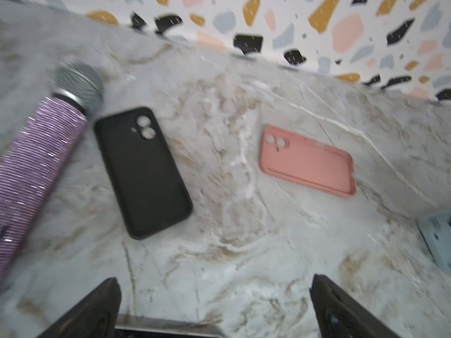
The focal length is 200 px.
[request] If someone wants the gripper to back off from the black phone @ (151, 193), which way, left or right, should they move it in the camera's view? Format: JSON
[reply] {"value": "right"}
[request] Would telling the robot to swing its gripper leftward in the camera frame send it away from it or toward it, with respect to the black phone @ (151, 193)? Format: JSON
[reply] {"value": "toward it"}
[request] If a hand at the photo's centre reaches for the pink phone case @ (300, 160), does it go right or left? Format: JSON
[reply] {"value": "right"}
